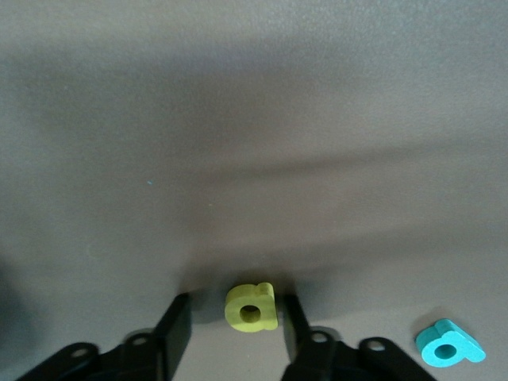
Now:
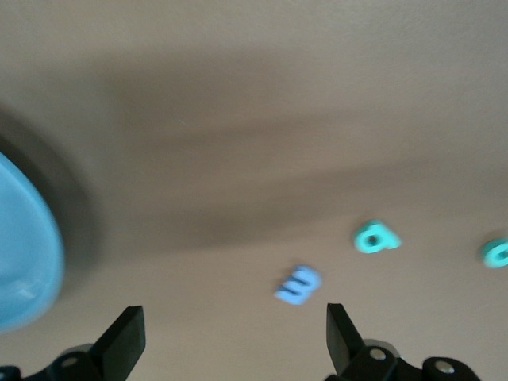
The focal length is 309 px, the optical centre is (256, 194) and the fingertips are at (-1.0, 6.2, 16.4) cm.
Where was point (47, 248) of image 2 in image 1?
out of view
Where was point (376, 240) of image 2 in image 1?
[450, 351]
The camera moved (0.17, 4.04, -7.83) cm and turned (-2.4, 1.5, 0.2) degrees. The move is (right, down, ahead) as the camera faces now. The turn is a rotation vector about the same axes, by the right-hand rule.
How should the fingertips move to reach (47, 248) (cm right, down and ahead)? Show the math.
Match in image 1: out of view, so can't triangulate
Estimated depth ≈ 23.4 cm
Right of the camera ≈ -16.1 cm
Down from the camera ≈ 4.2 cm
From the fingertips = (right, down, depth) - fingertips = (-16.1, 4.2, 23.4) - (-1.0, 6.2, 16.4) = (-15.1, -2.0, 7.0) cm
Would the fingertips close on that exact spot? no
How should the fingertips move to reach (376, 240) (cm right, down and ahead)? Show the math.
Match in image 1: (450, 351)
Lens distortion: small
With the camera's turn undone = (450, 351) rotated by (2.4, -1.5, -0.2) degrees = (436, 332)
Disparity in y = 332 - 240 = 92 px
Pixels from centre = 332 - 194 = 138 px
Depth = (focal length * move down - pixels from centre * move ahead) / disparity = (309 * 4.04 - 138 * (-7.83)) / 92 = (1248.36 - (-1080.54)) / 92 = 2328.9 / 92 = 25.3 cm
Right of the camera ≈ 9.9 cm
Down from the camera ≈ 3.9 cm
From the fingertips = (right, down, depth) - fingertips = (9.9, 3.9, 25.3) - (-1.0, 6.2, 16.4) = (10.9, -2.3, 8.9) cm
Would the fingertips close on that exact spot? no
